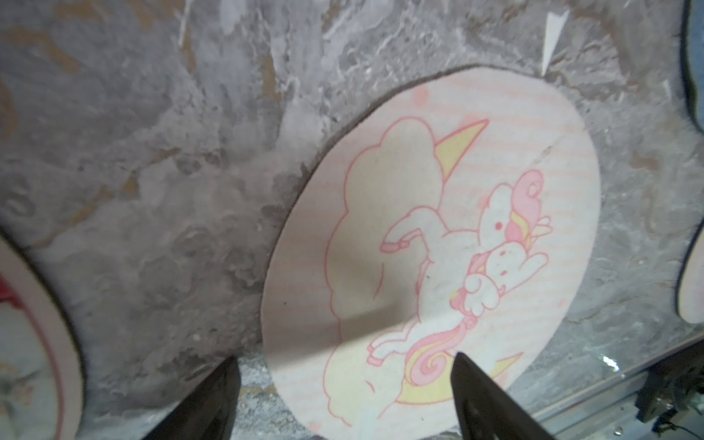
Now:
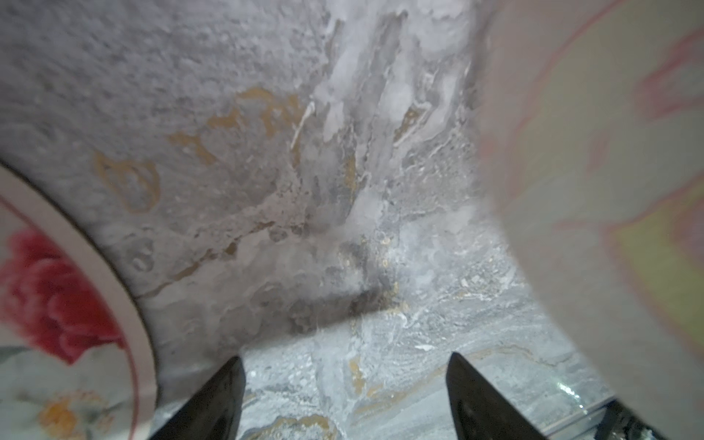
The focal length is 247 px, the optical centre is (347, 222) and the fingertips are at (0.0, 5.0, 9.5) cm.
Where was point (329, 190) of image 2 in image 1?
[244, 104]
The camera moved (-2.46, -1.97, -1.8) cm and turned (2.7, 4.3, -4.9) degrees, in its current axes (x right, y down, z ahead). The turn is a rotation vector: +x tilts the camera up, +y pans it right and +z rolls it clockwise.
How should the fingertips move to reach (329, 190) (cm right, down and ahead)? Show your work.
In image 1: (244, 104)
Lens distortion: small
Without the rotation = (244, 104) rotated by (-2.7, -4.3, 4.9) degrees = (234, 105)
Parallax in x = 234 - 329 = -95 px
Pixels from centre = 234 - 347 = -113 px
Depth = (focal length * move right - pixels from centre * move ahead) / parallax = (247 * (-2.46) - (-113) * (-1.8)) / (-95) = (-607.62 - 203.4) / (-95) = -811.02 / (-95) = 8.5 cm
Right of the camera = (x - centre x) * depth / focal length = (329 - 347) * 8.5 / 247 = -0.6 cm
Down from the camera = (y - centre y) * depth / focal length = (190 - 222) * 8.5 / 247 = -1.1 cm
From the fingertips = (right, down, depth) - fingertips = (-0.6, -1.1, 8.5) - (0.0, 5.0, 9.5) = (-0.6, -6.1, -1.0) cm
Is that point where the fingertips would close? no
